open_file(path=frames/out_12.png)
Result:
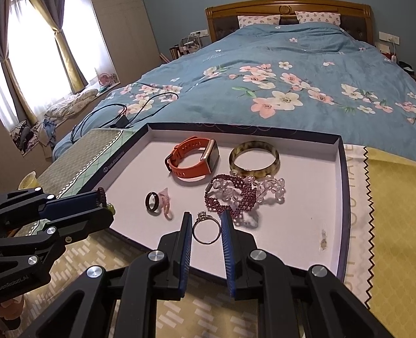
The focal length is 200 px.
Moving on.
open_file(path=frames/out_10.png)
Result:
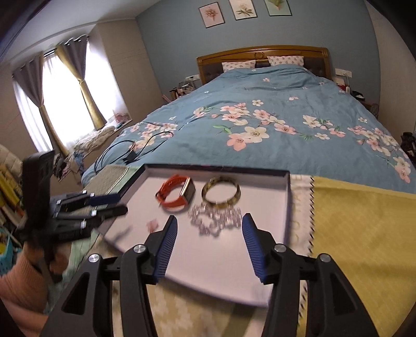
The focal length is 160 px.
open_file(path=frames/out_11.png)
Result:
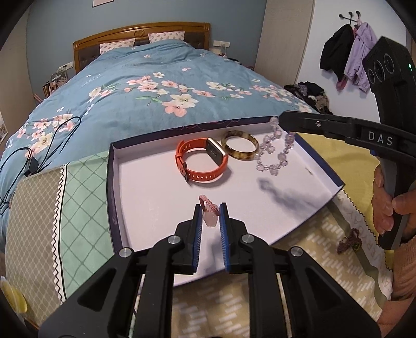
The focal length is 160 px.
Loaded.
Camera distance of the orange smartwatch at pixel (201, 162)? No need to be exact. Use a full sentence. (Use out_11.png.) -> The camera depth at the orange smartwatch at pixel (201, 162) is 220 mm.
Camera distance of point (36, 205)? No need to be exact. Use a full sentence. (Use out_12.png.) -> The distance between the lens and point (36, 205) is 126 mm.
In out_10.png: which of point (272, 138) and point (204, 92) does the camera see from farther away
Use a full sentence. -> When point (272, 138) and point (204, 92) are compared by camera distance, the farther is point (204, 92).
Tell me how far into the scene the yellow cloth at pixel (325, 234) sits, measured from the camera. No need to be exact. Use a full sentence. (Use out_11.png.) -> The distance from the camera to the yellow cloth at pixel (325, 234) is 158 mm.
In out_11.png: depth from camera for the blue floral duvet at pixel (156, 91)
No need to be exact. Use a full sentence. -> Seen from the camera, the blue floral duvet at pixel (156, 91) lies at a depth of 489 mm.
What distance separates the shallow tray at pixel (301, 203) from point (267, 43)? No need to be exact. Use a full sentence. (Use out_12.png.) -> The direct distance between the shallow tray at pixel (301, 203) and point (267, 43) works out to 1260 mm.
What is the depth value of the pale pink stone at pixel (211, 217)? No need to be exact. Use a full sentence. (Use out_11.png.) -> The pale pink stone at pixel (211, 217) has a depth from the camera of 129 mm.
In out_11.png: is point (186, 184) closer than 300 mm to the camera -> yes
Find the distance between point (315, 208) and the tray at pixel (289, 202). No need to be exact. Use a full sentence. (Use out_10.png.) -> The distance separating point (315, 208) and the tray at pixel (289, 202) is roughly 52 mm.
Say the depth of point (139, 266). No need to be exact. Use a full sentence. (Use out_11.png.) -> Seen from the camera, point (139, 266) lies at a depth of 63 mm.
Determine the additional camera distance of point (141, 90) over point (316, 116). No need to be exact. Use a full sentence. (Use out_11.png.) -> From the viewpoint, point (141, 90) is farther than point (316, 116) by approximately 368 mm.
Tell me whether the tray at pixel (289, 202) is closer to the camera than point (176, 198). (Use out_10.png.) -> yes
